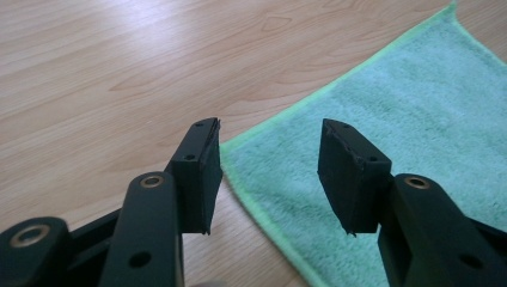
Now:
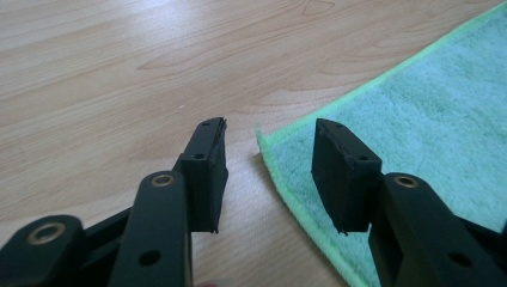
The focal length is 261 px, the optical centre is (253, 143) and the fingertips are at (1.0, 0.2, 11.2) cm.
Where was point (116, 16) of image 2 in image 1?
[89, 44]
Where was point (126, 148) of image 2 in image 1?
[98, 162]
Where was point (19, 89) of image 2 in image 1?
[0, 115]
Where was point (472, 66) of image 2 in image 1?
[417, 68]
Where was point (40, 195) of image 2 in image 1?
[20, 209]
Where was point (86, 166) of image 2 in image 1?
[62, 181]
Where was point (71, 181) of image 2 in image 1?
[47, 195]
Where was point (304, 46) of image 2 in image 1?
[263, 59]
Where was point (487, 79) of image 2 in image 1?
[429, 79]
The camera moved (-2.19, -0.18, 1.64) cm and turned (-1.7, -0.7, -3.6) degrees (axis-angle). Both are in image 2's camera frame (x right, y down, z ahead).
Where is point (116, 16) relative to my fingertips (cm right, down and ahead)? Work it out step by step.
In image 1: (89, 44)
Lens distortion: small
Corrected for the turn = (89, 44) rotated by (1.7, 0.7, 3.6) degrees = (98, 26)
Parallax in x = 98 - 116 = -18 px
Pixels from centre = 98 - 253 = -155 px
Depth = (focal length * move right - pixels from centre * move ahead) / parallax = (261 * (-2.19) - (-155) * 1.64) / (-18) = (-571.59 - (-254.2)) / (-18) = -317.39 / (-18) = 17.6 cm
Right of the camera ~ -9.3 cm
Down from the camera ~ -8.8 cm
From the fingertips = (right, down, depth) - fingertips = (-9.3, -8.8, 17.6) - (1.0, 0.2, 11.2) = (-10.3, -9.0, 6.4) cm
If I closed now, would that point be between the fingertips? no
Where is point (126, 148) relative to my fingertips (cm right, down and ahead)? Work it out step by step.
In image 1: (98, 162)
Lens distortion: small
Corrected for the turn = (98, 162) rotated by (1.7, 0.7, 3.6) degrees = (102, 145)
Parallax in x = 102 - 126 = -24 px
Pixels from centre = 102 - 253 = -151 px
Depth = (focal length * move right - pixels from centre * move ahead) / parallax = (261 * (-2.19) - (-151) * 1.64) / (-24) = (-571.59 - (-247.64)) / (-24) = -323.95 / (-24) = 13.5 cm
Right of the camera = (x - centre x) * depth / focal length = (126 - 253) * 13.5 / 261 = -6.6 cm
Down from the camera = (y - centre y) * depth / focal length = (148 - 143) * 13.5 / 261 = 0.3 cm
From the fingertips = (right, down, depth) - fingertips = (-6.6, 0.3, 13.5) - (1.0, 0.2, 11.2) = (-7.6, 0.1, 2.3) cm
If I closed now, would that point be between the fingertips? no
